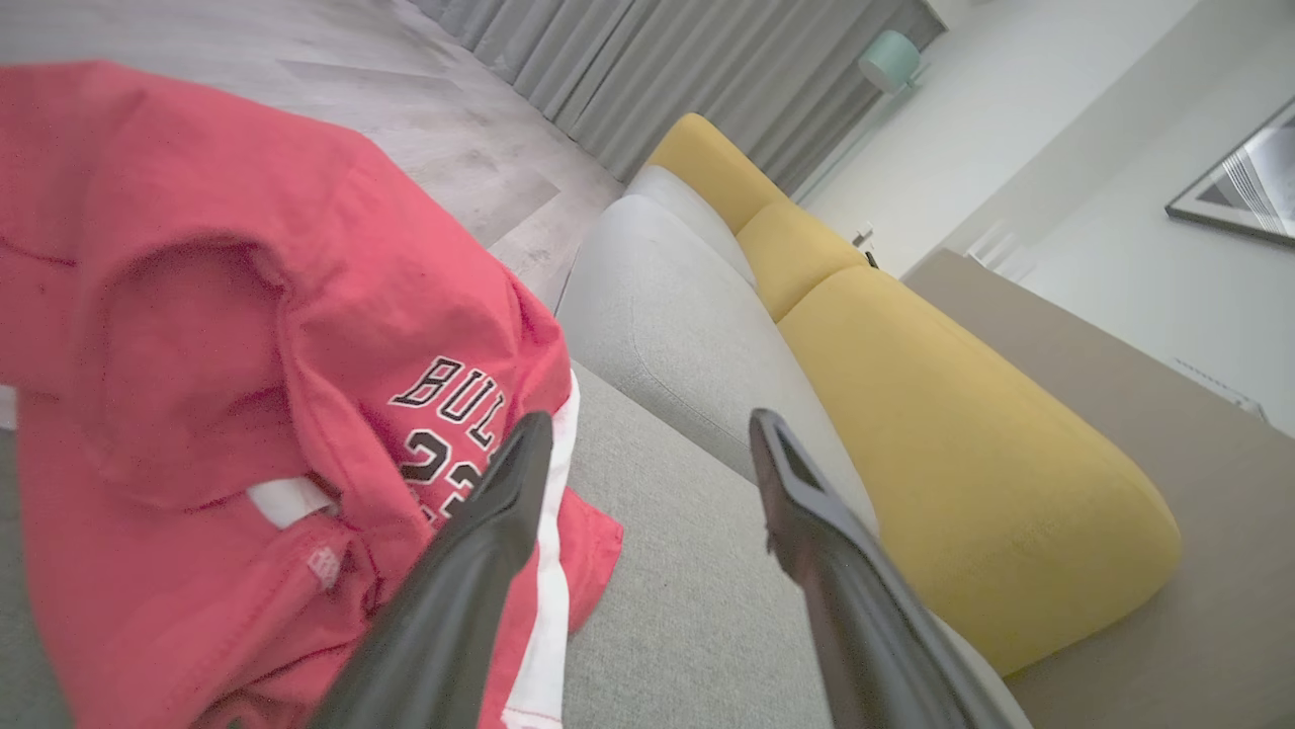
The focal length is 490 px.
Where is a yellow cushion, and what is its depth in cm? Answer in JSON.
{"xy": [1023, 514], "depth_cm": 70.0}
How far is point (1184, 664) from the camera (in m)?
0.669
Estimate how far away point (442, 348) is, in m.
0.168
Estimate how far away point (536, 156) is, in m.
2.338
